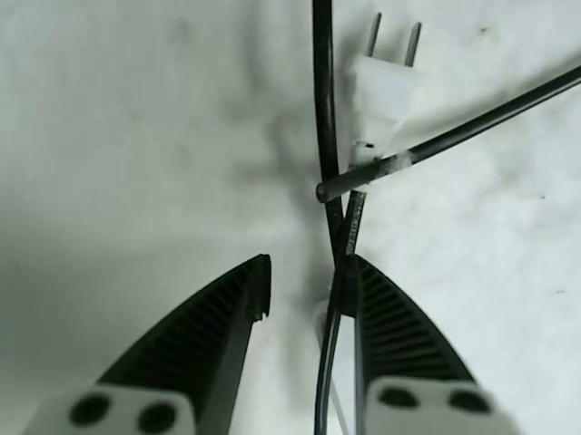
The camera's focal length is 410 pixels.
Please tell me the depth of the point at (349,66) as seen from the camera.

5.1 inches

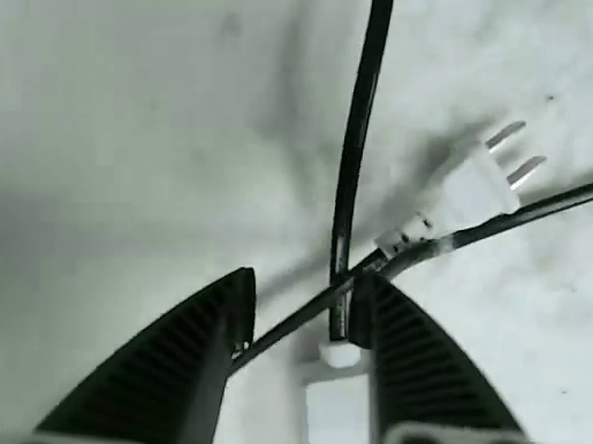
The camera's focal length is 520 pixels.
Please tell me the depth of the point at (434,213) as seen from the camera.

5.8 inches

